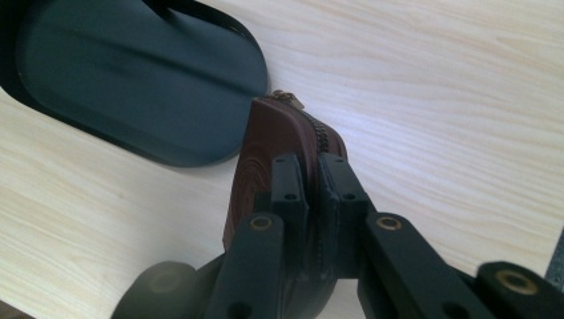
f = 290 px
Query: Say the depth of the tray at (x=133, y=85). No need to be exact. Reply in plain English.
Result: About 298 mm from the camera.
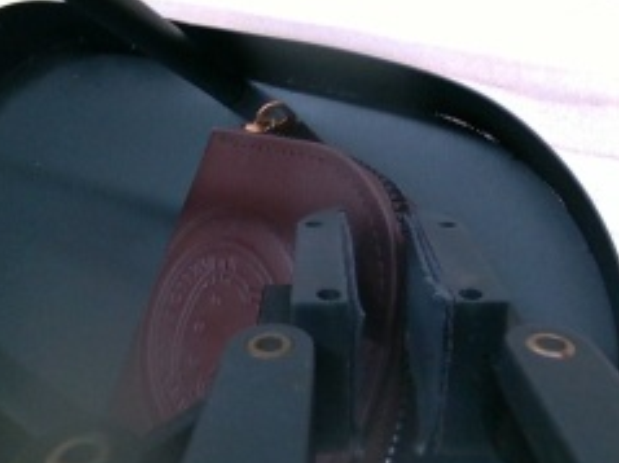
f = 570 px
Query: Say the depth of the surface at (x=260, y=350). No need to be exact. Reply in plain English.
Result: About 73 mm from the camera.
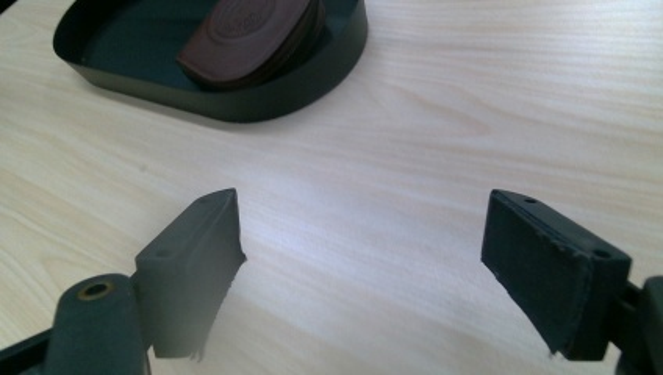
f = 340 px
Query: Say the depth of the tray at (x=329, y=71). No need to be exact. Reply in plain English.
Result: About 214 mm from the camera.
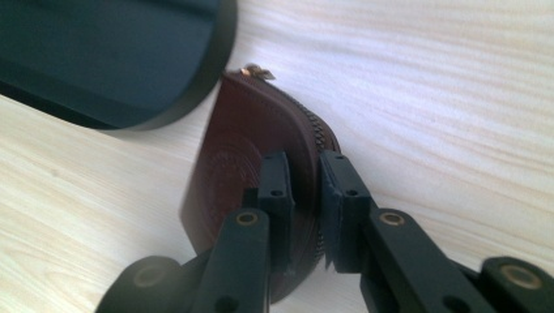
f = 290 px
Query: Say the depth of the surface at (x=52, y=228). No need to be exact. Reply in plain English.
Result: About 222 mm from the camera.
